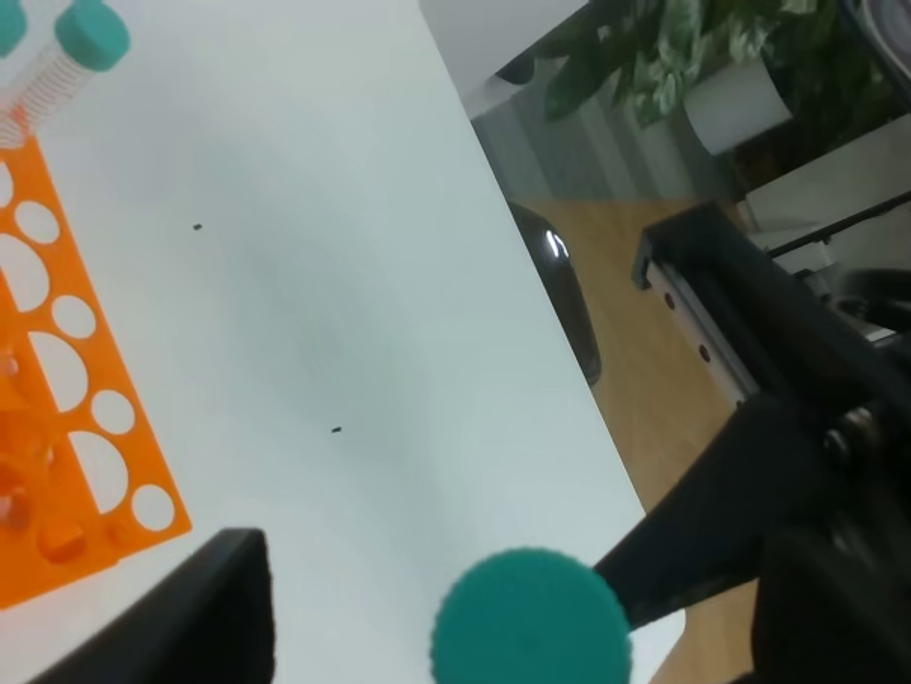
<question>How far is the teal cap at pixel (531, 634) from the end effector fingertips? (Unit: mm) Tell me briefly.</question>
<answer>The fingertips are 26 millimetres from the teal cap at pixel (531, 634).</answer>
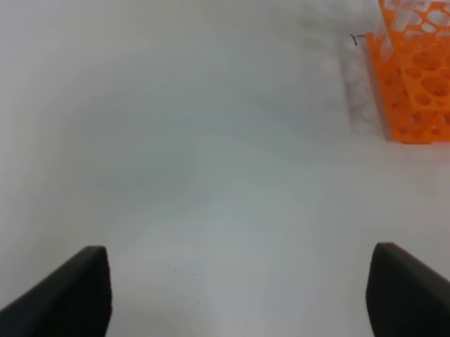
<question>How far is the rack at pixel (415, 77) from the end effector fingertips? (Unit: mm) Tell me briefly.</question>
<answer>The fingertips are 370 millimetres from the rack at pixel (415, 77).</answer>
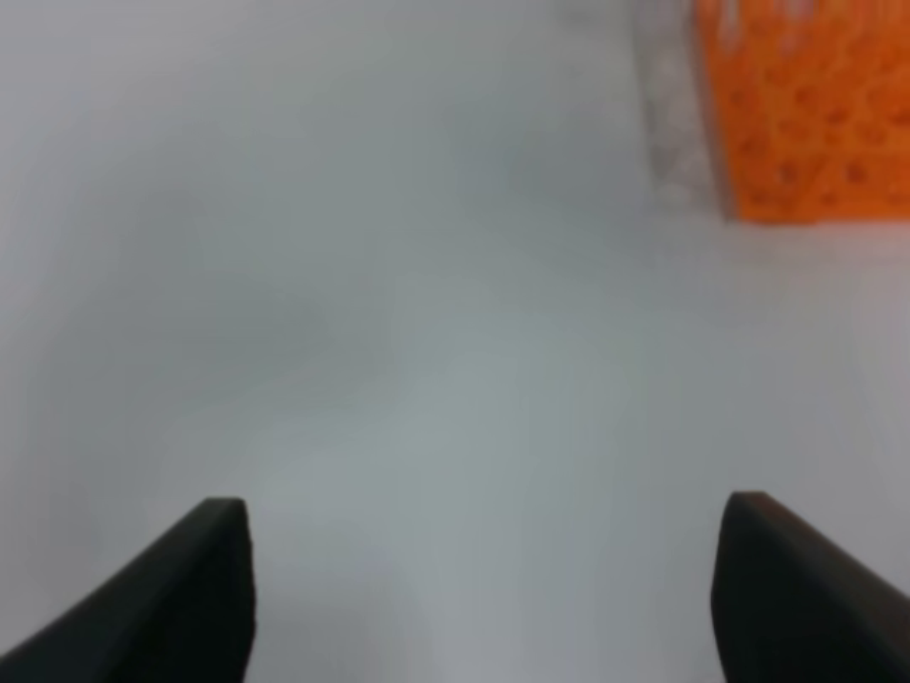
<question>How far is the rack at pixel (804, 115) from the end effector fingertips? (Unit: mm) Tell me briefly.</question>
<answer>The fingertips are 373 millimetres from the rack at pixel (804, 115).</answer>
